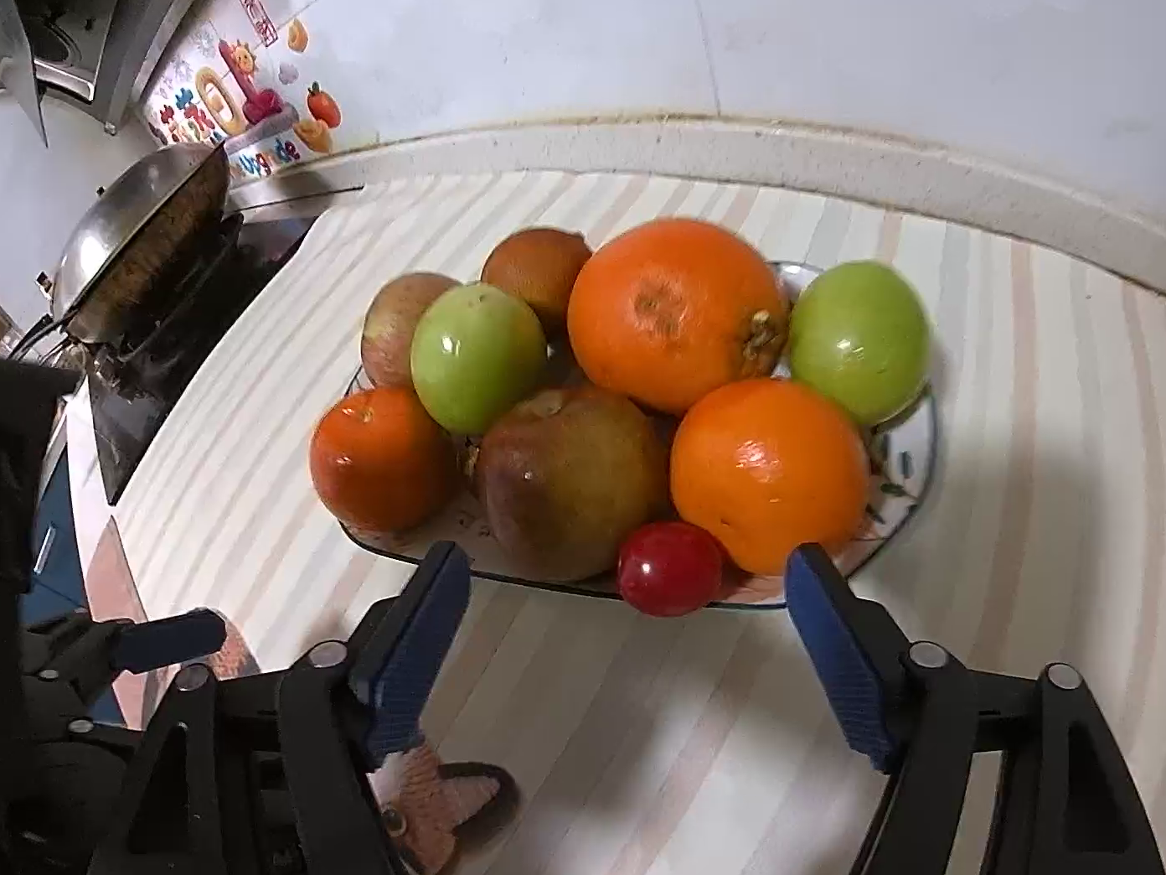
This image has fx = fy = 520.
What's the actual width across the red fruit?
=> 3.3 cm
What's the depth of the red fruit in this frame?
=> 14.3 cm
